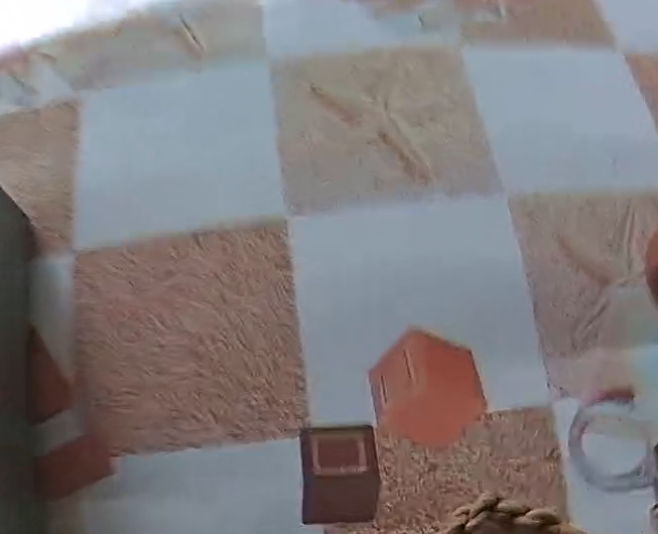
[request] Work out how far the surface at 378,99 is from the camera's viewpoint.
Options: 0.885 m | 0.422 m | 1.858 m | 0.201 m
[reply] 0.201 m
[request] What is the depth value of the surface at 115,95?
Options: 0.204 m | 0.081 m | 0.051 m | 0.128 m
[reply] 0.204 m
[request] how far is it the surface at 378,99 to the surface at 115,95
Options: 0.090 m | 0.049 m | 0.165 m | 0.027 m
[reply] 0.090 m
[request] How far away does the surface at 277,197 sit from the point where this was shot?
Options: 0.130 m | 0.186 m | 0.091 m | 0.264 m
[reply] 0.186 m
